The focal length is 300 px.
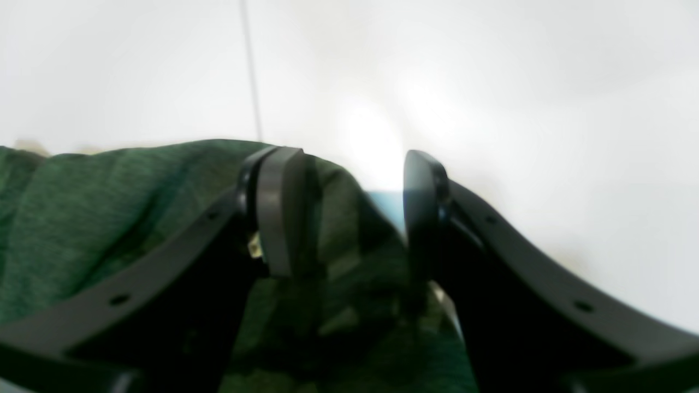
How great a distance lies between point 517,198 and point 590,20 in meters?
0.07

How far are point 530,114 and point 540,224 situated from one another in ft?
0.13

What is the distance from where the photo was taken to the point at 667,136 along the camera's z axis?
0.10 metres

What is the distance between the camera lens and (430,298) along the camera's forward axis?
103mm

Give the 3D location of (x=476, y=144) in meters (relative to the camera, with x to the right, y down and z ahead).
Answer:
(0.047, -0.020, 0.113)

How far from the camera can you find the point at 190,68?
125 millimetres

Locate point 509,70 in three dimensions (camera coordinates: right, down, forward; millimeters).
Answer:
(58, -47, 110)

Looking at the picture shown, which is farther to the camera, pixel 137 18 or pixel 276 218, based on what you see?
pixel 137 18

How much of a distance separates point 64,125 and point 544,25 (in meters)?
0.20

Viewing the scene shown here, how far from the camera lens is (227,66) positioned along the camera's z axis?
0.404 ft

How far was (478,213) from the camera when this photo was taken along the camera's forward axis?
0.08 meters

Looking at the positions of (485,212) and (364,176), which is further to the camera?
(364,176)

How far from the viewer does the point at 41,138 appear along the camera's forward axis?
13.6 cm

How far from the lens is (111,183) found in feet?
0.37

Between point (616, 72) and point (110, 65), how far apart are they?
20.3 cm

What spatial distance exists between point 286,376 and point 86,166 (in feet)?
0.38

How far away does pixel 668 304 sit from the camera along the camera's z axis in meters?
0.11

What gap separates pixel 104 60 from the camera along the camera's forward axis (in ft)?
0.42

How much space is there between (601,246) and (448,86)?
0.270ft

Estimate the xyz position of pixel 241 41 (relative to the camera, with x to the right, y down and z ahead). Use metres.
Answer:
(-0.045, -0.064, 0.122)

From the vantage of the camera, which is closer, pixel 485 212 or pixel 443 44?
pixel 485 212
